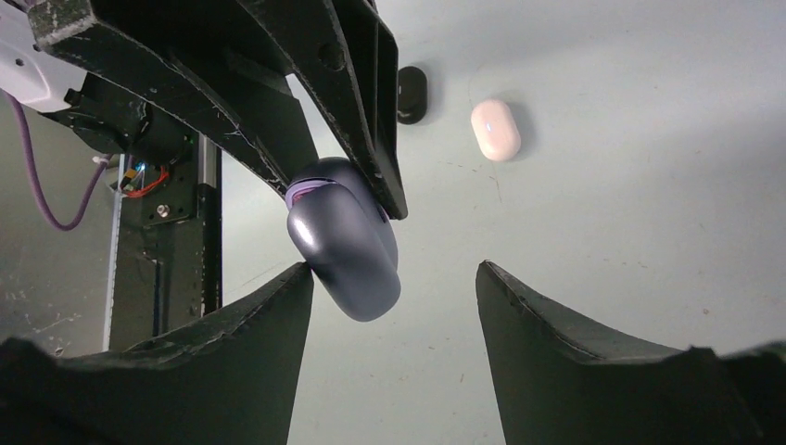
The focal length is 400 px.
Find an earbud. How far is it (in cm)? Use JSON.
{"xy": [339, 229], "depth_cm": 13.0}
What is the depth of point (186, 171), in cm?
47.3
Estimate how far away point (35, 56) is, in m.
0.32
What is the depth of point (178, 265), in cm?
45.0
